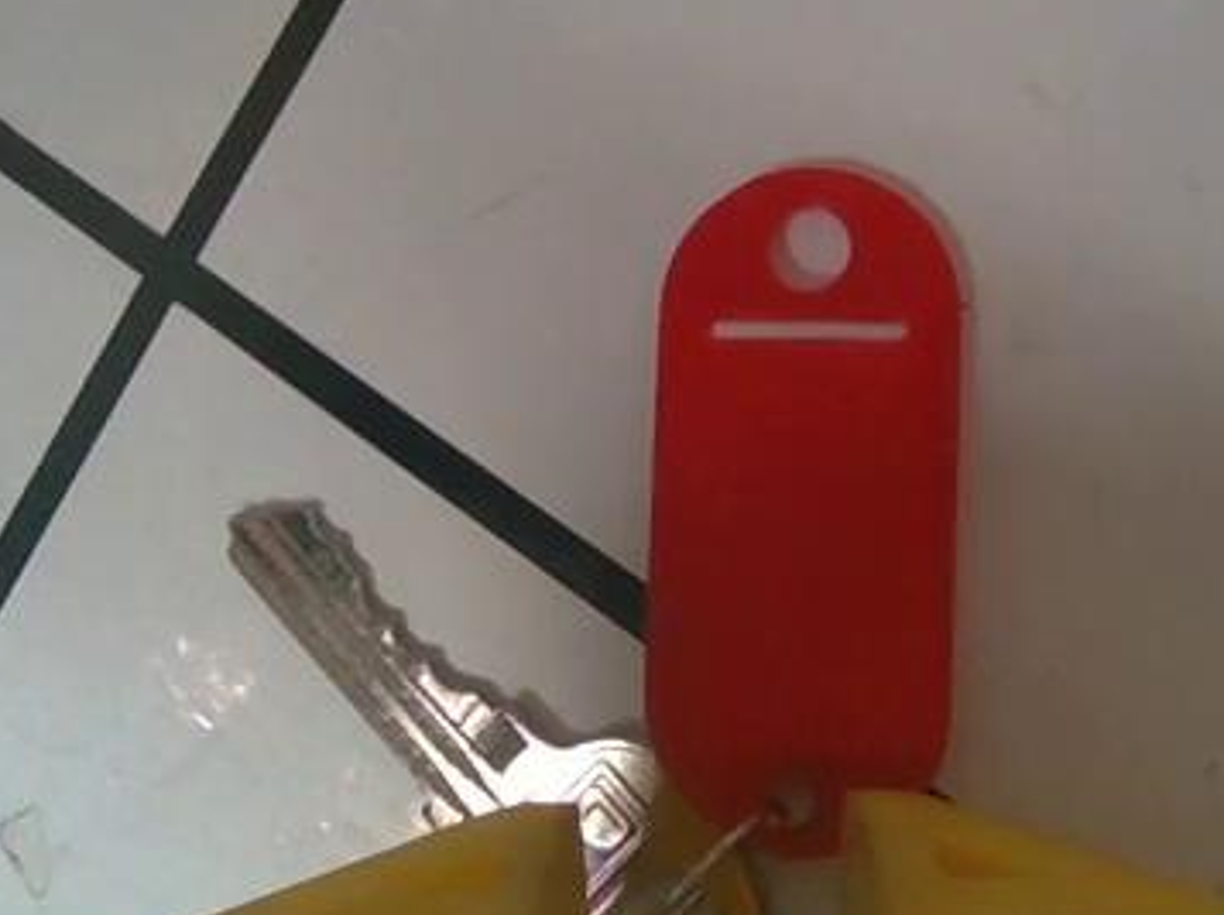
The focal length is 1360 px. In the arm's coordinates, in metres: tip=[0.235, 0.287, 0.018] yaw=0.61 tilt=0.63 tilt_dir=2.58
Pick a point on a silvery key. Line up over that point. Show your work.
Silvery key: at (392, 645)
Going straight down, the gripper lands at: (733, 849)
Error right in the picture ≈ -0.029 m
Error up in the picture ≈ 0.015 m
Picture right, in the arm's axes = (cos(yaw), sin(yaw)) = (cos(0.61), sin(0.61)) = (0.820, 0.573)
Picture up, in the arm's axes = (-sin(yaw), cos(yaw)) = (-0.573, 0.820)
Move = error right × picture right + error up × picture up = -0.029 × (0.820, 0.573) + 0.015 × (-0.573, 0.820) = (-0.032, -0.004) m
New position = tip + move = (0.235, 0.287) + (-0.032, -0.004) = (0.203, 0.283) m
Length of the move = √((-0.032)² + (-0.004)²) = 0.032 m
Lined up to begin with (within 0.02 m)? 0.032 ≥ 0.02, so no
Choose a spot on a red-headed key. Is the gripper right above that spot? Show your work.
Red-headed key: at (804, 498)
Going straight down, the gripper lands at: (733, 849)
Error right in the picture ≈ 0.006 m
Error up in the picture ≈ 0.026 m
Picture right, in the arm's axes = (cos(yaw), sin(yaw)) = (cos(0.61), sin(0.61)) = (0.820, 0.573)
Picture up, in the arm's axes = (-sin(yaw), cos(yaw)) = (-0.573, 0.820)
Move = error right × picture right + error up × picture up = 0.006 × (0.820, 0.573) + 0.026 × (-0.573, 0.820) = (-0.010, 0.025) m
New position = tip + move = (0.235, 0.287) + (-0.010, 0.025) = (0.225, 0.312) m
Length of the move = √((-0.010)² + 0.025²) = 0.027 m
Lined up (within 0.02 m)? 0.027 ≥ 0.02, so no
